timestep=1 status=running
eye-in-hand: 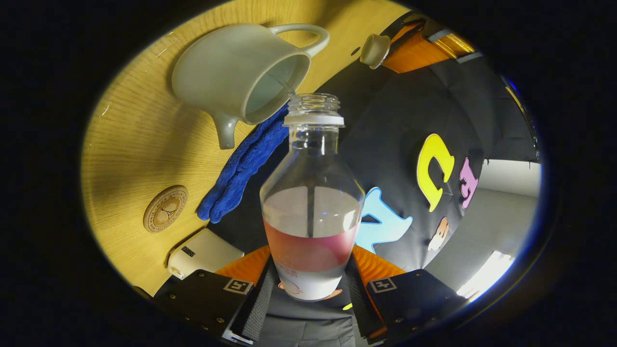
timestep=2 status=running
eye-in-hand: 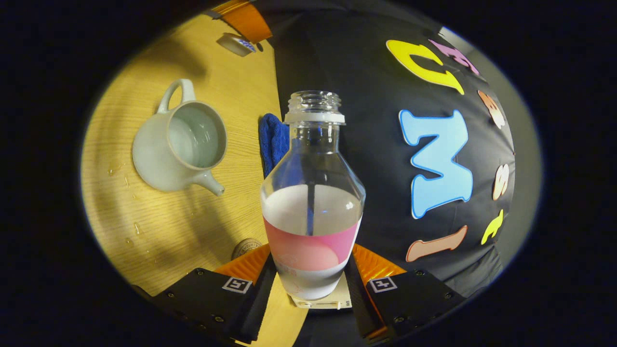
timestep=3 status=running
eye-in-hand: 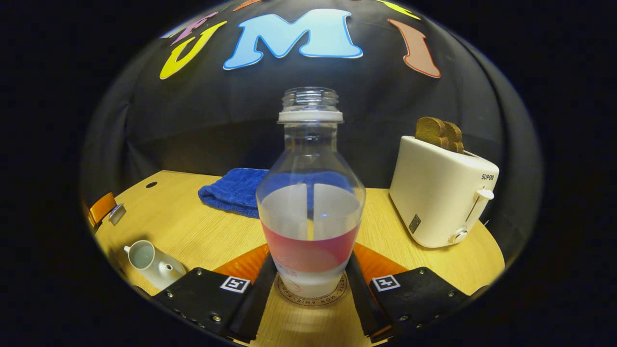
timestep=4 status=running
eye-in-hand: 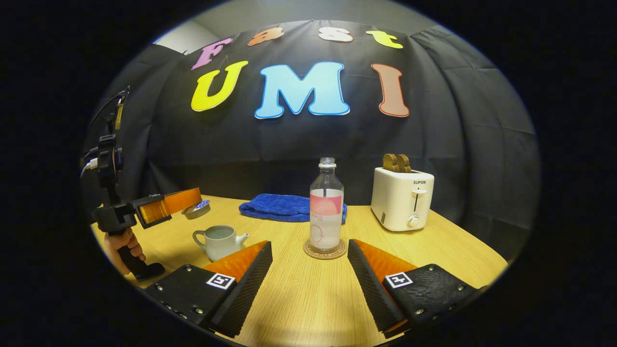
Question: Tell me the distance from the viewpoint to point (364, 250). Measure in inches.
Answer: Somewhere near 4.4 inches.

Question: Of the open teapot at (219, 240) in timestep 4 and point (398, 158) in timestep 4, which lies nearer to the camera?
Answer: It looks like the open teapot at (219, 240) in timestep 4 is nearer.

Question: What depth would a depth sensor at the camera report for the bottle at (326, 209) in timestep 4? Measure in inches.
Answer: Its depth is about 8.9 inches.

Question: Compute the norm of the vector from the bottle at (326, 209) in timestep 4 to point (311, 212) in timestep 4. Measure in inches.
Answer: My estimate is 1.1 inches.

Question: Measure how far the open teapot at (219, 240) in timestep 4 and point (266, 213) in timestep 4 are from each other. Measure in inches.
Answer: About 8.9 inches, straight-line.

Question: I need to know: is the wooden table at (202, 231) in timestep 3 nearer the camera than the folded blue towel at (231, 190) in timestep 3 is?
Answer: Yes

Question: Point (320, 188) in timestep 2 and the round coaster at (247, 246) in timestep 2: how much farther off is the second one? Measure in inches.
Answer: It's 4.9 inches farther away.

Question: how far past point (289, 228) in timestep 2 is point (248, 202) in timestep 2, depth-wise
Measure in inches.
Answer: Around 6.8 inches, I think.

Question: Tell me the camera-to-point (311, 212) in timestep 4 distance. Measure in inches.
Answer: Around 9.5 inches.

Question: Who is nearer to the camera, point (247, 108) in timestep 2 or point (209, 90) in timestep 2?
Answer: Point (209, 90) in timestep 2 is nearer the lens.

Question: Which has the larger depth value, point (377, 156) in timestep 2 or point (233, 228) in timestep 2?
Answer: Point (377, 156) in timestep 2 sits farther back.

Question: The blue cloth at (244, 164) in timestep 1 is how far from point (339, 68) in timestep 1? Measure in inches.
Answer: Just about 17.8 inches.

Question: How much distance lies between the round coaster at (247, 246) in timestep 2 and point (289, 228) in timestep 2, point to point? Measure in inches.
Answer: They're about 7.1 inches apart.

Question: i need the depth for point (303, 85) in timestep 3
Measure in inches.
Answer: Somewhere near 10.5 inches.

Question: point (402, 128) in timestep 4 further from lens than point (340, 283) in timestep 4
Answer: Yes

